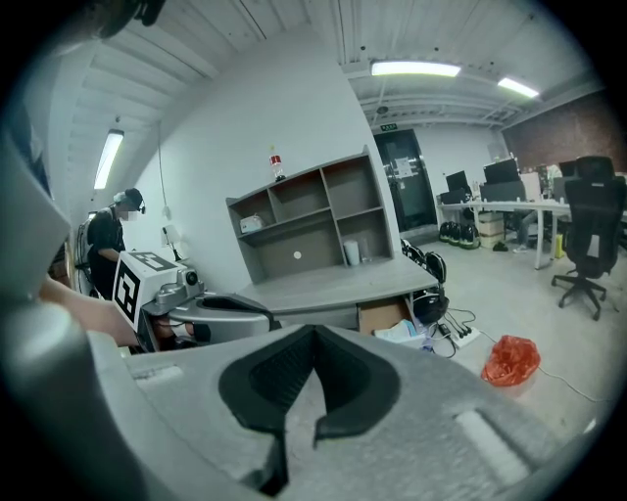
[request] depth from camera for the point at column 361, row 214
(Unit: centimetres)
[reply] About 83.4 centimetres.
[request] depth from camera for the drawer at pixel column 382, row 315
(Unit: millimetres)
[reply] About 533 millimetres.
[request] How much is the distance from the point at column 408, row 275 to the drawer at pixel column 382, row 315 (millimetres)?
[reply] About 188 millimetres.
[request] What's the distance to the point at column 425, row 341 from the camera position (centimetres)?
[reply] About 67.3 centimetres.
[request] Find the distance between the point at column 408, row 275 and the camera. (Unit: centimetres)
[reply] About 52.0 centimetres.
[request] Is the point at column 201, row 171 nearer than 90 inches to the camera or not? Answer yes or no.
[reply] Yes.
